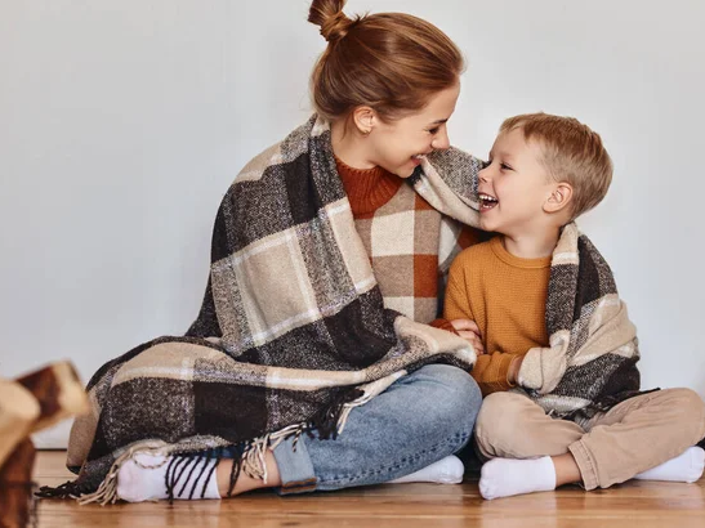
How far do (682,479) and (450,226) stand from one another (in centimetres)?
64

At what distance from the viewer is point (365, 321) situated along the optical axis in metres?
1.73

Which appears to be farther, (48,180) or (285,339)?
(48,180)

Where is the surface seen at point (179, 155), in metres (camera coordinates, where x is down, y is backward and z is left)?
(-0.24, -2.13, 0.38)

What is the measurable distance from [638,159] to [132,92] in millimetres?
1103

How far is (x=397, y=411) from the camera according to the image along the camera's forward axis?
5.10 feet

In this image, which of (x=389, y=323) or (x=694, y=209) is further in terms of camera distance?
(x=694, y=209)

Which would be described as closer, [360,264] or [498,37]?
[360,264]

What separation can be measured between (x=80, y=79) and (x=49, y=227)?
329 mm

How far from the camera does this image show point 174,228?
2144mm

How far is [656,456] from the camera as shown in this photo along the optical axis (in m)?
1.60

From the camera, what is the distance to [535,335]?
180 cm

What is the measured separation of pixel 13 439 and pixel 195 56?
149 cm

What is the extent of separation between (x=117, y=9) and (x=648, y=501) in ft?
4.82

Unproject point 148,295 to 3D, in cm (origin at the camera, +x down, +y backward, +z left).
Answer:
(7, -216, 45)

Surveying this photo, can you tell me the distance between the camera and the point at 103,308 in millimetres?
2152

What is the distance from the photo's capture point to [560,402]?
5.69ft

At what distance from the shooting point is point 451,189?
1845 mm

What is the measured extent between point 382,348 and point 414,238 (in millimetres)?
281

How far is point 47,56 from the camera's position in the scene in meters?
2.11

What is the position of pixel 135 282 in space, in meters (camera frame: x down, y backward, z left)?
(0.04, -2.15, 0.48)
